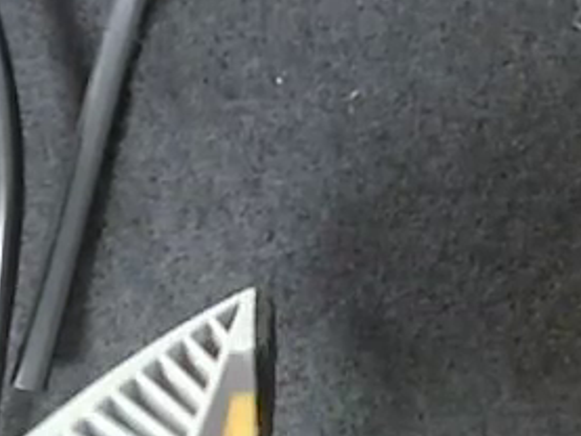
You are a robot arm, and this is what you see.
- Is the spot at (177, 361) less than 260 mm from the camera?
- Yes.
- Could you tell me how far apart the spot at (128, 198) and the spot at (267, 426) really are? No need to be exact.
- My estimate is 48 mm.
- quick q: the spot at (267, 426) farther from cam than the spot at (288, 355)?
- No.
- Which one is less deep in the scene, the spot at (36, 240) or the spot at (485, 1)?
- It looks like the spot at (485, 1) is nearer.
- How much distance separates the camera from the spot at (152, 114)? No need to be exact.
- Depth: 151 mm.
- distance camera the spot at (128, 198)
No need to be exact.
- It's 153 mm away.
